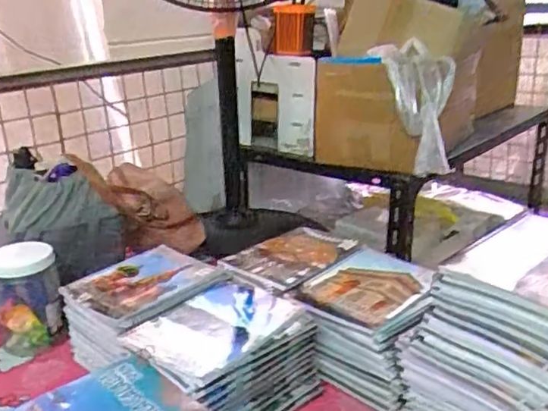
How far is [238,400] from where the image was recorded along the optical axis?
0.690 m

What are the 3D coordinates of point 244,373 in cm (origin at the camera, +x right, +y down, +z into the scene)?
(-3.5, 19.8, 69.1)

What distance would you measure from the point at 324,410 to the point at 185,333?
205 mm

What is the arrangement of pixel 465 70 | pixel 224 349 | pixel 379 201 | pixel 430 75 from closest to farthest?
pixel 224 349 → pixel 430 75 → pixel 465 70 → pixel 379 201

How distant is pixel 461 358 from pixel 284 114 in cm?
81.6

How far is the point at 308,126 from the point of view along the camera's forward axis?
1276 mm

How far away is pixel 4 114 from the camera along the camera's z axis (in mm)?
1058

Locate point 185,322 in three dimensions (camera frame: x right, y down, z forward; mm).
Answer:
(-115, 151, 753)

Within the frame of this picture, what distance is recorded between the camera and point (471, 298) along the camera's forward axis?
0.596m

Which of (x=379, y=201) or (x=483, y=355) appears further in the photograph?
(x=379, y=201)

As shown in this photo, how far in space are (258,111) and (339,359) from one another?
0.754 metres

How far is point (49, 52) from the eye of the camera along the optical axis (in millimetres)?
2036

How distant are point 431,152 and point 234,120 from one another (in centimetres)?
52.7

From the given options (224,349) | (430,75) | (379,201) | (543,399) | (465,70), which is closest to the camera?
(543,399)

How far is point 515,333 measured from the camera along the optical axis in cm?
57.2

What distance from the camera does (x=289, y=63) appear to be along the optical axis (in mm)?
1279

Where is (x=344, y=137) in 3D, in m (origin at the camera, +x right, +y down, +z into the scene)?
(0.140, -0.135, 1.173)

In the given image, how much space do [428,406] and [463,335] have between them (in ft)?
0.431

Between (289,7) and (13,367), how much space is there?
2.912 ft

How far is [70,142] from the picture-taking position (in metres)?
1.170

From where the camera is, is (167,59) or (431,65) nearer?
(431,65)

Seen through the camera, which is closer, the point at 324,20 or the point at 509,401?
the point at 509,401

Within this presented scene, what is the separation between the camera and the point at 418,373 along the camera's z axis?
2.289 ft
